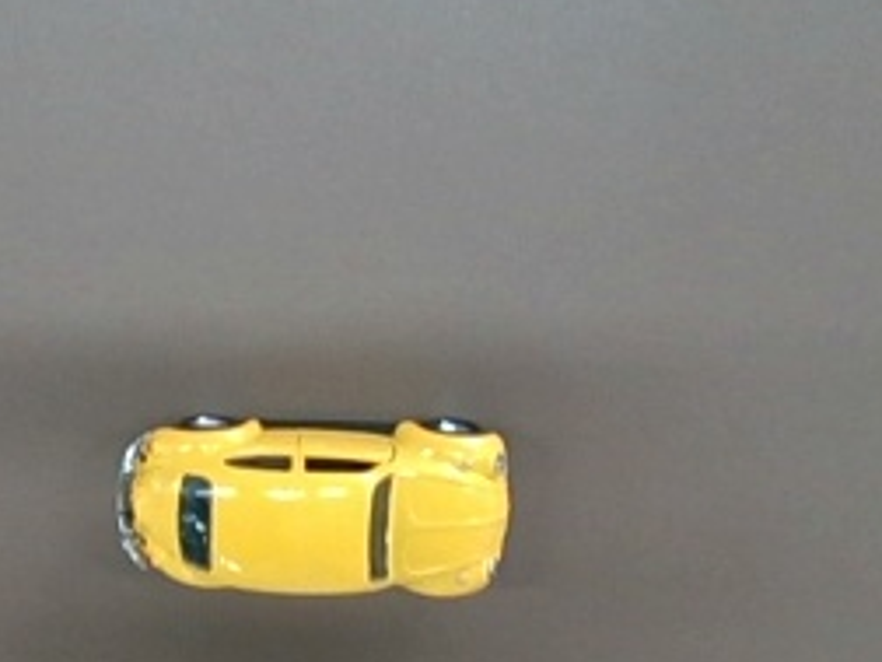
> the yellow beetle car at (232, 506) broader than 3 cm
A: Yes
B: No
A
> Work out how long the yellow beetle car at (232, 506) is.
A: 10.9 cm
B: 5.7 cm
C: 3.0 cm
D: 1.6 cm
A
> Give me the range from the camera to the yellow beetle car at (232, 506).
A: 68.3 cm
B: 36.5 cm
B
